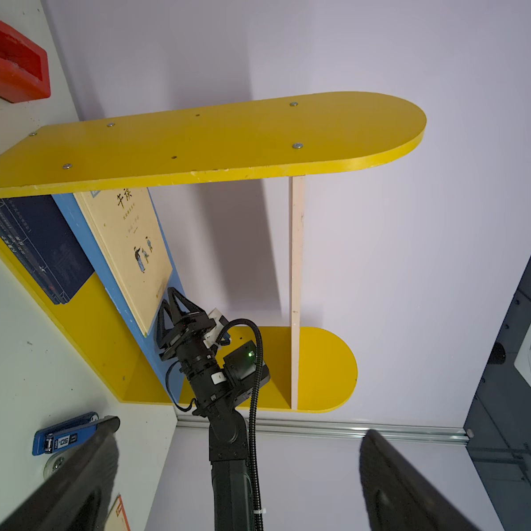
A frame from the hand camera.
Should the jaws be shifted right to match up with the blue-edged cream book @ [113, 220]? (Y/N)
N

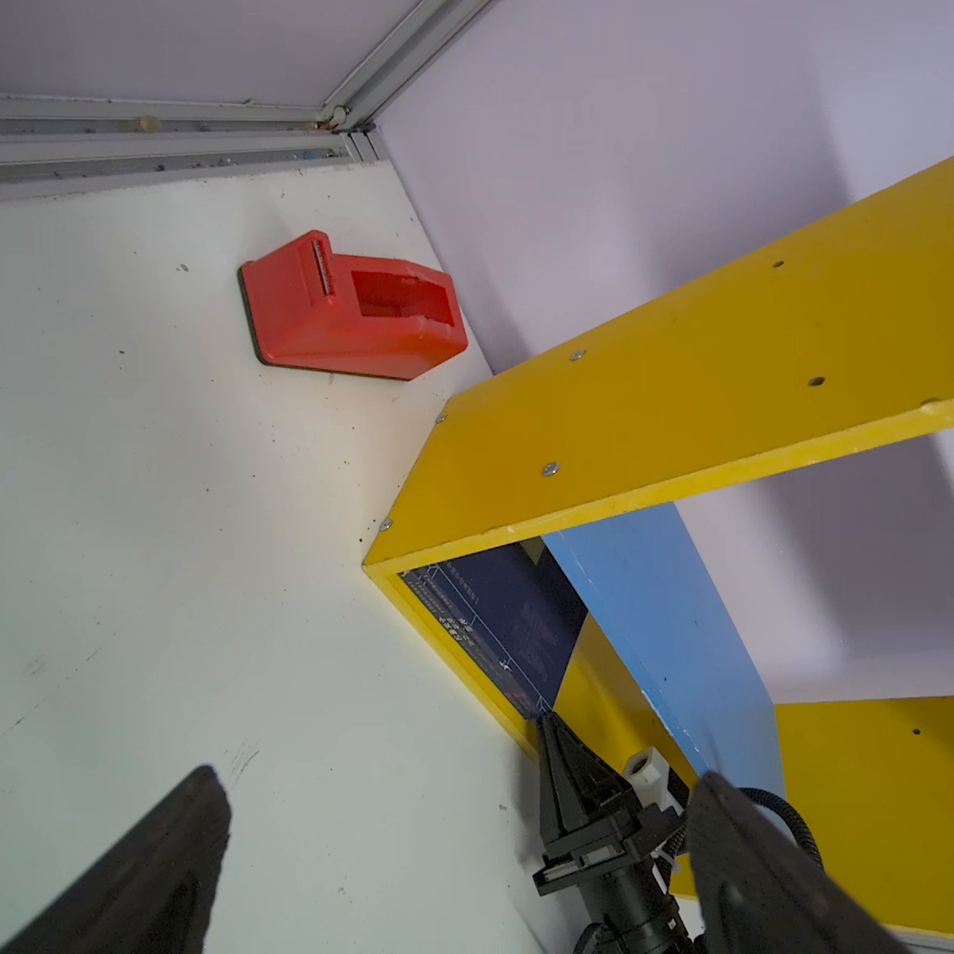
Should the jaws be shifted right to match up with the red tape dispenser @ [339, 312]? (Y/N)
N

